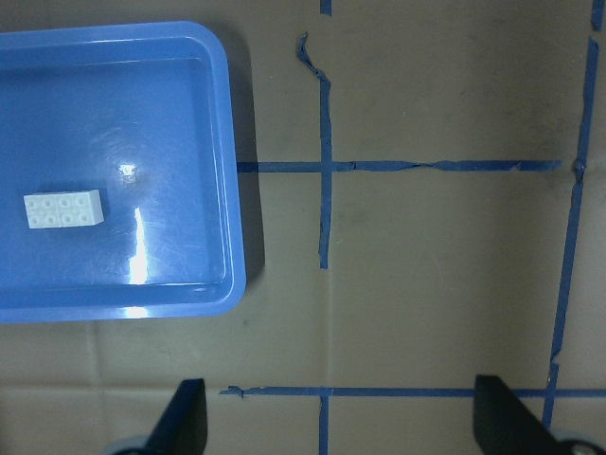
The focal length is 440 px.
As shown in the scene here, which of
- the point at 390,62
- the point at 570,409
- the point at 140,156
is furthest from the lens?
the point at 570,409

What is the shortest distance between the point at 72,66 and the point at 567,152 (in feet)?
1.531

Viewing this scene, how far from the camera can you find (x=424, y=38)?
0.393m

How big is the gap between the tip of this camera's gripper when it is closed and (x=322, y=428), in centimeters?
36.1

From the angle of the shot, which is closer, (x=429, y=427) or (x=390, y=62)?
(x=390, y=62)

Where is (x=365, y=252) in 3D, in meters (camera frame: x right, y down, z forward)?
(0.060, 0.025, 0.437)

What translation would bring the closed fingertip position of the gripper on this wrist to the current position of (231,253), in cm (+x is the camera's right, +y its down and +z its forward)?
(-8.0, -3.3, 25.1)

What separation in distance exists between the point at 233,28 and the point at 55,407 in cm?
44.4

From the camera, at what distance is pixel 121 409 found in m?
0.486

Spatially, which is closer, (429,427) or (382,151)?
(382,151)

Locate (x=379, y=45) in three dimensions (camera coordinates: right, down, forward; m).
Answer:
(0.067, -0.164, 0.395)

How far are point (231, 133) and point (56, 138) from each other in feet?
0.584

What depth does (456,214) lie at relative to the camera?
427 millimetres

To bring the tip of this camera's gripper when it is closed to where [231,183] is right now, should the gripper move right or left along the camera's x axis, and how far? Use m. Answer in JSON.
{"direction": "left", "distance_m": 0.078}

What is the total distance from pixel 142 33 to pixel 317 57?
0.151 meters

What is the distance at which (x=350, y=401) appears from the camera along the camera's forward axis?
473 mm

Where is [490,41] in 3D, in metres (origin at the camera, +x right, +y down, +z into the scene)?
(0.165, -0.166, 0.392)

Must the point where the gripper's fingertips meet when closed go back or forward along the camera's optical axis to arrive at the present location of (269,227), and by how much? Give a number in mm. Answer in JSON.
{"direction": "forward", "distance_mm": 274}

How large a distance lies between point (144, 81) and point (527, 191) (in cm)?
37.5

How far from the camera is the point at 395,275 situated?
441 millimetres

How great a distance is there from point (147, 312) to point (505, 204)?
0.360 metres

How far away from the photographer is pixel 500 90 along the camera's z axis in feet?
1.314

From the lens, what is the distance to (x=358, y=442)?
0.484 m

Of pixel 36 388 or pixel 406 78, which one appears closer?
pixel 406 78

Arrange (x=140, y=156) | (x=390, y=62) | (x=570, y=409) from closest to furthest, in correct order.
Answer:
(x=390, y=62)
(x=140, y=156)
(x=570, y=409)

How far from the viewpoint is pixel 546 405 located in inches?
18.44

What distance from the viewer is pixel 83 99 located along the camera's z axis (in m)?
0.412
